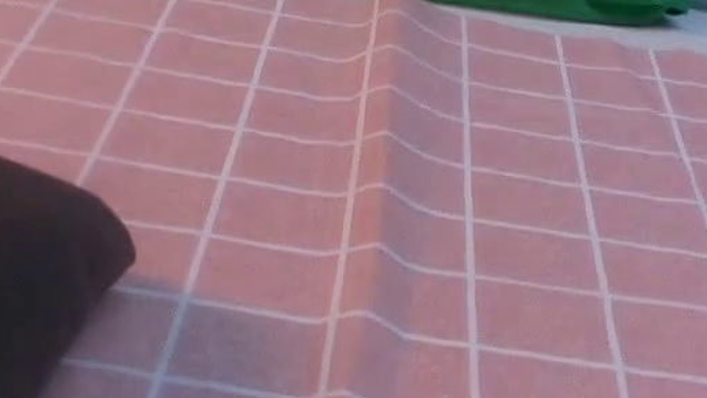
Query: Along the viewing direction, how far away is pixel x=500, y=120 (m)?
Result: Approximately 0.568 m.
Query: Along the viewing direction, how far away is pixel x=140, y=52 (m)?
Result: Approximately 0.562 m.
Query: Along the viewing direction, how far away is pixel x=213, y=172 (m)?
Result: Approximately 0.483 m.
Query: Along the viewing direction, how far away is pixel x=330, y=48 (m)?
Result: Approximately 0.599 m.
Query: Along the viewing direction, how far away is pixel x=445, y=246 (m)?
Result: Approximately 0.464 m.
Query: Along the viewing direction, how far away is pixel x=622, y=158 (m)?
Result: Approximately 0.553 m.
